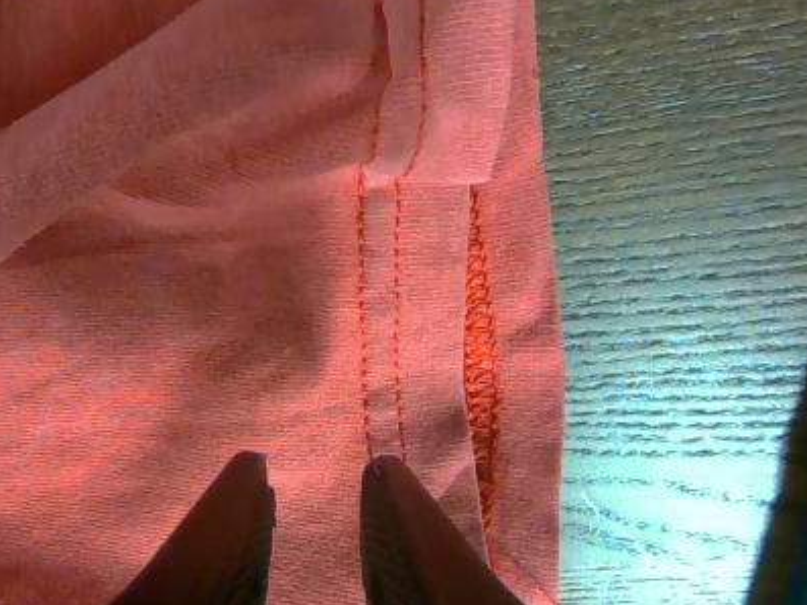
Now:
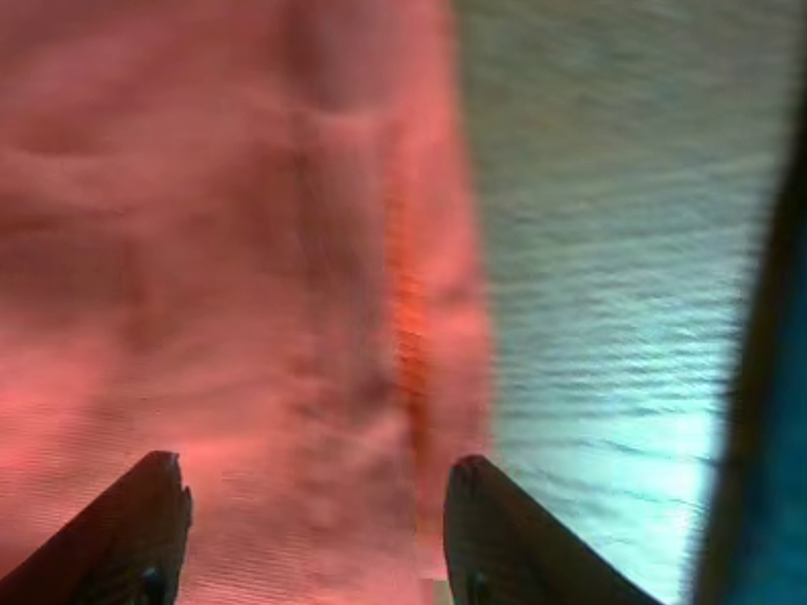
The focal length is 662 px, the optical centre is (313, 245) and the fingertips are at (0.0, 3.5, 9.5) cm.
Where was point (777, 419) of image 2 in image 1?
out of view
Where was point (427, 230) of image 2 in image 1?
[509, 269]
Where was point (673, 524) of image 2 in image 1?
[731, 565]
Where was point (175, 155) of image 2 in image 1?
[268, 185]
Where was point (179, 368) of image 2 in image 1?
[253, 397]
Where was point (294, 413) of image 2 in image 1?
[364, 444]
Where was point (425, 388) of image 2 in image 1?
[496, 424]
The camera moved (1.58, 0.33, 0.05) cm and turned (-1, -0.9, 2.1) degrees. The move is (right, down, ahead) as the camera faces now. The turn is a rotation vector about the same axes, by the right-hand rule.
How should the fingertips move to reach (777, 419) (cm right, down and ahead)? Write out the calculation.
In image 1: out of view, so can't triangulate
Estimated depth ≈ 11.3 cm
Right of the camera = (x − centre x) × depth ÷ focal length = (777 − 313) × 11.3 ÷ 662 = 7.9 cm
Down from the camera = (y − centre y) × depth ÷ focal length = (419 − 245) × 11.3 ÷ 662 = 3.0 cm
Offset = (right, down, depth) − fingertips = (7.9, 3.0, 11.3) − (0.0, 3.5, 9.5) = (7.9, -0.5, 1.8) cm
Between the fingers? no
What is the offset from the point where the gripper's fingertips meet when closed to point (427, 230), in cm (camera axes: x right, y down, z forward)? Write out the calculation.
In image 1: (509, 269)
Lens distortion: small
With the camera's turn undone = (509, 269) rotated by (1, 0.9, -2.1) degrees = (521, 250)
Shift in x = 521 − 427 = 94 px
Pixels from centre = 521 − 313 = 208 px
Depth = (focal length × move right − pixels from centre × move ahead) ÷ shift = (662 × 1.58 − 208 × 0.05) ÷ 94 = (1045.96 − 10.4) ÷ 94 = 1035.56 ÷ 94 = 11.0 cm
Right of the camera = (x − centre x) × depth ÷ focal length = (427 − 313) × 11.0 ÷ 662 = 1.9 cm
Down from the camera = (y − centre y) × depth ÷ focal length = (230 − 245) × 11.0 ÷ 662 = -0.2 cm
Offset = (right, down, depth) − fingertips = (1.9, -0.2, 11.0) − (0.0, 3.5, 9.5) = (1.9, -3.7, 1.5) cm
Between the fingers? no
